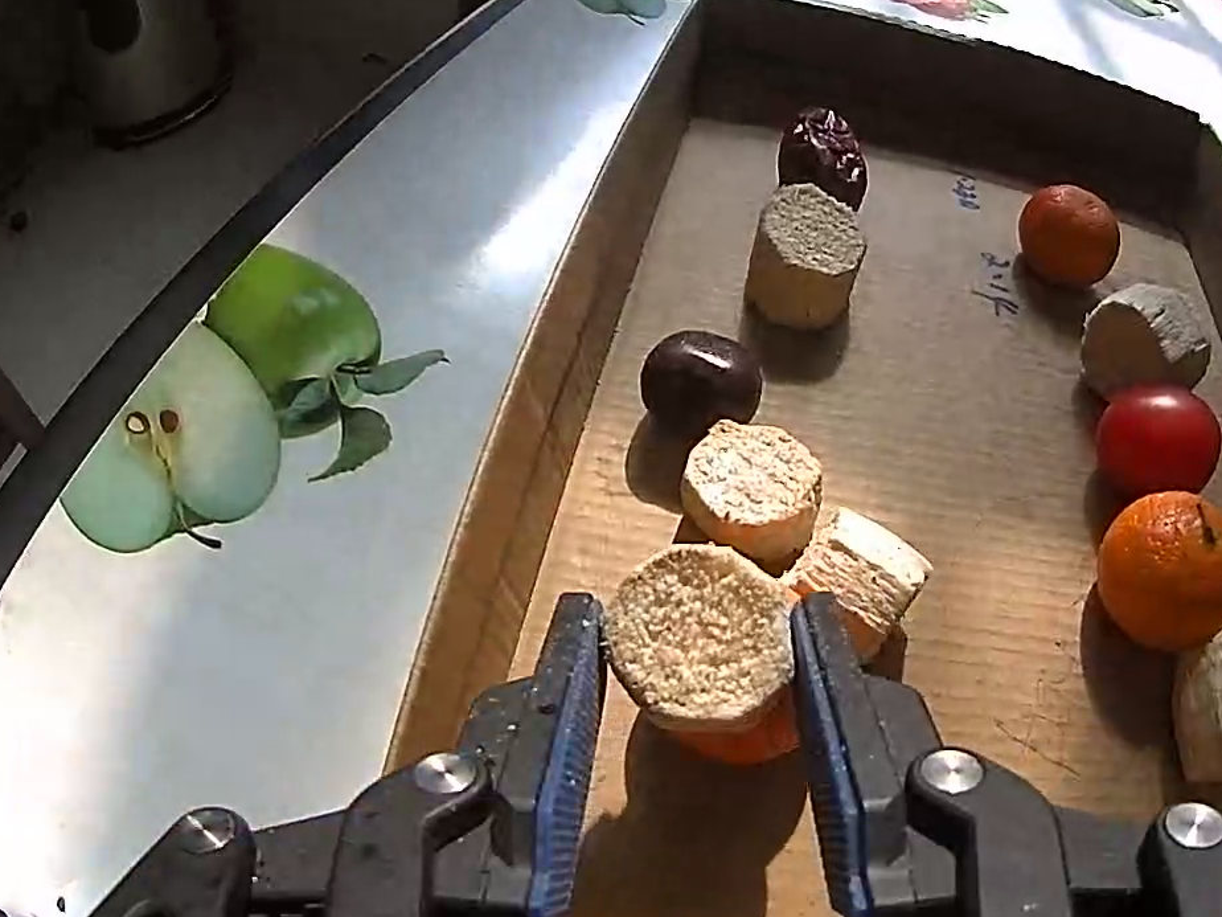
To pick up the beige chunk at (807, 242), how wide is it across?

1.0 inches.

From the camera's point of view, is the cardboard tray or the orange at (1167, 560) farther away?

The cardboard tray.

What distance separates the cardboard tray at (947, 416) from the beige chunk at (807, 242)?

2.1 inches.

